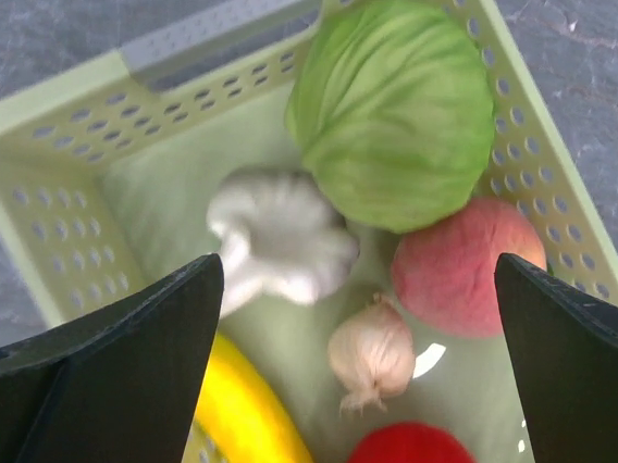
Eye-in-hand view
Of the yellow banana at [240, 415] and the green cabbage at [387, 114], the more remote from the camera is the yellow banana.
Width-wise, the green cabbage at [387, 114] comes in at 8 cm.
